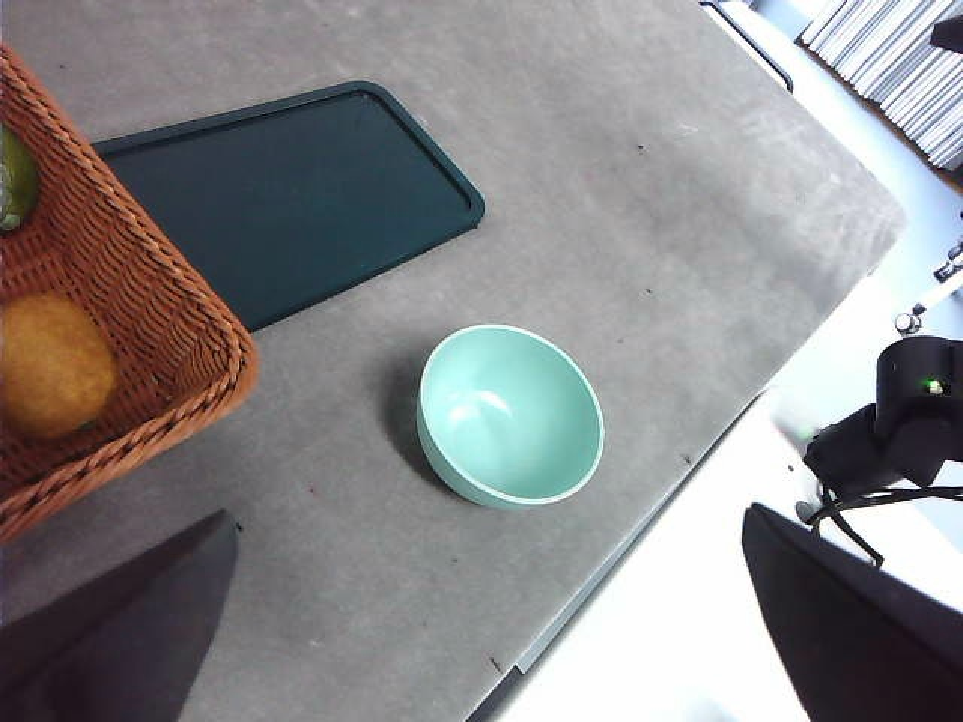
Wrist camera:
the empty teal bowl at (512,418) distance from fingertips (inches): 13.4
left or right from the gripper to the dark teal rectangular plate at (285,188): left
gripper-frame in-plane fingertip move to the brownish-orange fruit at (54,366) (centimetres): left by 20.2 and down by 4.1
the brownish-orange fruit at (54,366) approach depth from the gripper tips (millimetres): 189
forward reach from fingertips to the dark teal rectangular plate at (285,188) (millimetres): 398
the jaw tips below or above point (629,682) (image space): above
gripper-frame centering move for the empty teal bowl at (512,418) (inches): right by 0.5 and down by 5.0
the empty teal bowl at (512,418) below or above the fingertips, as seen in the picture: above
